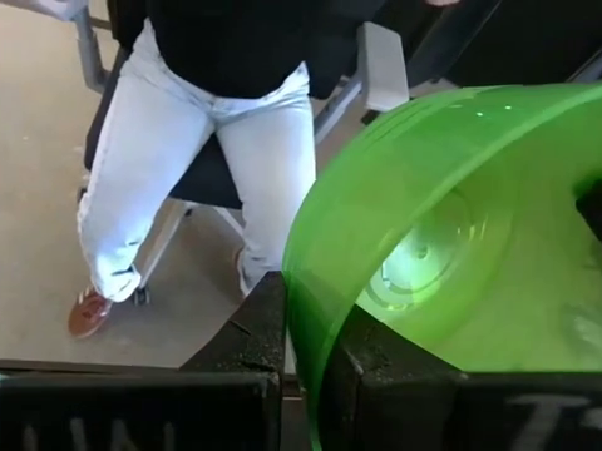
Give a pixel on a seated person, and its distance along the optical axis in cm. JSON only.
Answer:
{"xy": [201, 139], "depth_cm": 85.2}

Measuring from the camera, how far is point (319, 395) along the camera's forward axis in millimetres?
80

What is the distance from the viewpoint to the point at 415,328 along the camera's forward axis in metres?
0.16

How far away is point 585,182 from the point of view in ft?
0.45

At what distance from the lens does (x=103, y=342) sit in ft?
3.63

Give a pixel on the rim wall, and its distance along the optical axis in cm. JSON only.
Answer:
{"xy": [300, 268], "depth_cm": 9.7}

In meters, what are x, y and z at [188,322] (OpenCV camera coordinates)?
(-0.349, 0.301, 1.230)

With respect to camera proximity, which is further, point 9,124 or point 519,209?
point 9,124

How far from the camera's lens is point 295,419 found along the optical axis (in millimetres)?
345

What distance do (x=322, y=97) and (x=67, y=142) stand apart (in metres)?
1.00

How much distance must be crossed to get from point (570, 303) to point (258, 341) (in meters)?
0.14

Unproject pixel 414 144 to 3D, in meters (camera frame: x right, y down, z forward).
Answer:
(0.024, -0.018, 0.091)

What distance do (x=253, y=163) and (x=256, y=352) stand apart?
80.0 cm

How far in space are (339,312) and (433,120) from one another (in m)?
0.05

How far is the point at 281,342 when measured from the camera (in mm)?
69

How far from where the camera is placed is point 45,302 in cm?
110.6

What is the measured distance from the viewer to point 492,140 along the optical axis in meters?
0.08

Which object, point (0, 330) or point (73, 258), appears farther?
point (73, 258)

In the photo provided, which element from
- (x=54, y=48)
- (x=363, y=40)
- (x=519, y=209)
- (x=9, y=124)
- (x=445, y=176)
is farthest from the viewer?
(x=54, y=48)
